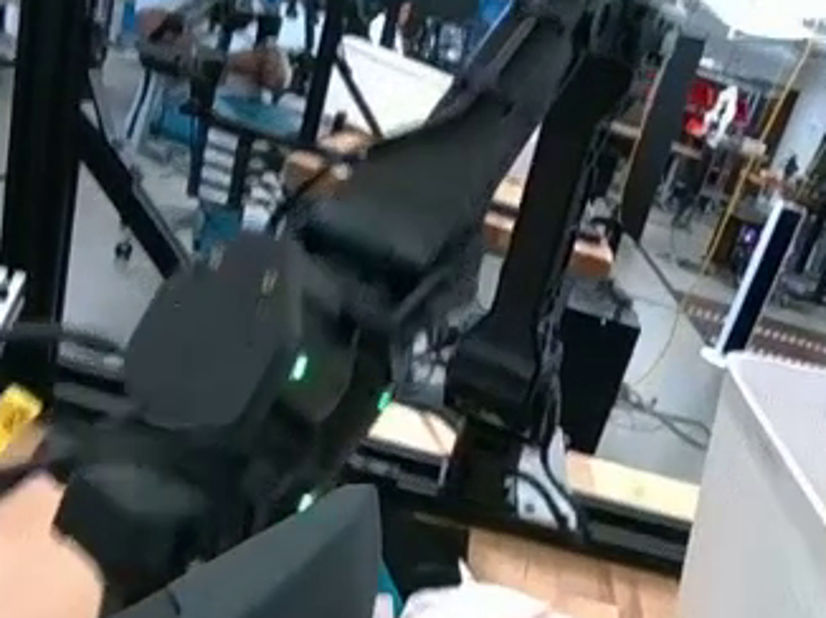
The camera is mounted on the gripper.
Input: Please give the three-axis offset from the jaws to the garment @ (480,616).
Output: 4.4 cm to the left, 23.9 cm down, 31.0 cm forward
